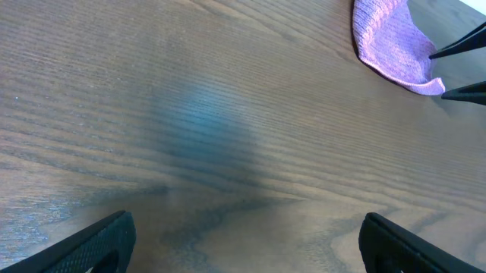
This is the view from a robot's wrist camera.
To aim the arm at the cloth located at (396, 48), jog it 22.0 centimeters to the right and 3.1 centimeters up.
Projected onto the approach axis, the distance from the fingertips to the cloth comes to 30.6 centimeters.
